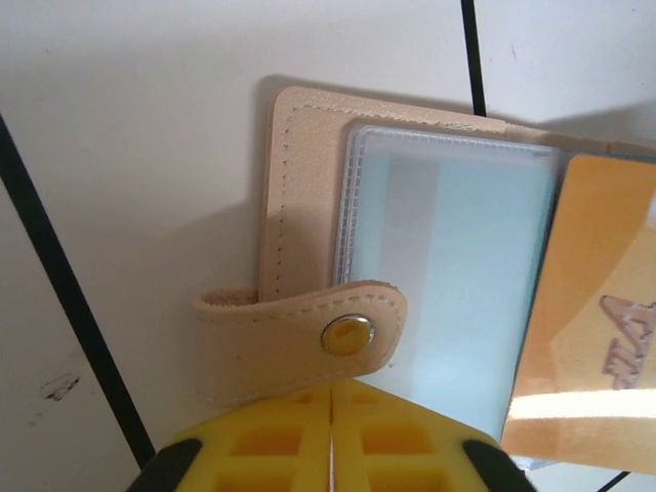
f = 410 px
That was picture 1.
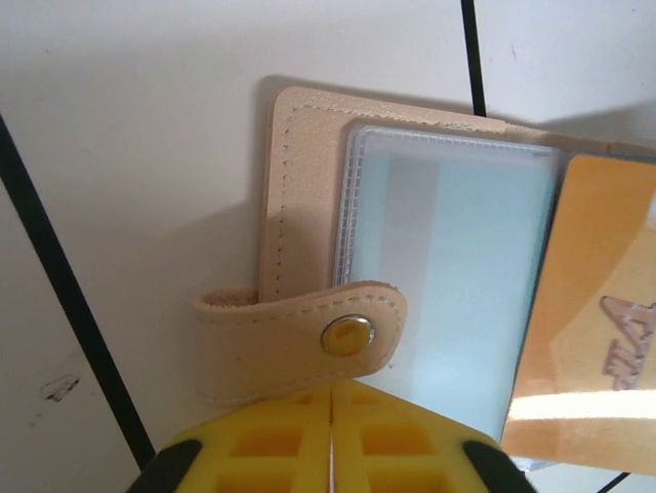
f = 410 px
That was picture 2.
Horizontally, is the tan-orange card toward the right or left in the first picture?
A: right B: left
A
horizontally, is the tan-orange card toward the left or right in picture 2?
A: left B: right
B
